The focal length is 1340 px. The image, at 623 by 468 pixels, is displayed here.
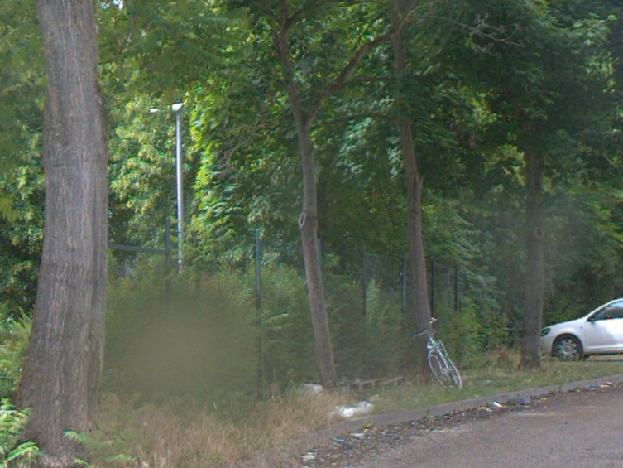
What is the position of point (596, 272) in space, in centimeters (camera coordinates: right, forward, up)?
(797, 3885, -106)

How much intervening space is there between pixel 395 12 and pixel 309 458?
341 inches

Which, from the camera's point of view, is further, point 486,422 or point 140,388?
point 486,422

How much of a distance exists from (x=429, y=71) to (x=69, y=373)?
13234mm

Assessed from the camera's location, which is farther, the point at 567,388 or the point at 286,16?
the point at 567,388

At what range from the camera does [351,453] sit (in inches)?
502

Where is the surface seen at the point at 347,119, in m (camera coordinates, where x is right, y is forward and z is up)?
(0.60, 22.72, 1.81)

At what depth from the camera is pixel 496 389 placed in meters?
18.5

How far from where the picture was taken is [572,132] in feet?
69.1

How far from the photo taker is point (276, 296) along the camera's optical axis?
54.0ft

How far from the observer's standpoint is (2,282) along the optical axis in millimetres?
24493

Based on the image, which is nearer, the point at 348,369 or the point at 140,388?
the point at 140,388

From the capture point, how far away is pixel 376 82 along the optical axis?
19.3 m

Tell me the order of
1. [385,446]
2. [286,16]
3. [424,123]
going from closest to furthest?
1. [385,446]
2. [286,16]
3. [424,123]

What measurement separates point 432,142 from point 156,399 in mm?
7977

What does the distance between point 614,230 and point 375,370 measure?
21526 mm

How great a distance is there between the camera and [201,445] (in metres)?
10.5

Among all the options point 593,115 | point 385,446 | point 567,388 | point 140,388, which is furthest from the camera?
point 593,115

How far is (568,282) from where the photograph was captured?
126 feet

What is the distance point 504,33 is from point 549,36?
671mm

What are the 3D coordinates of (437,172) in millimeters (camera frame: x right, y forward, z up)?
(1908, 20920, 891)

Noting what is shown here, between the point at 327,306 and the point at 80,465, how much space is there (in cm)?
669

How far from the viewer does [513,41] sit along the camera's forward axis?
62.9 feet
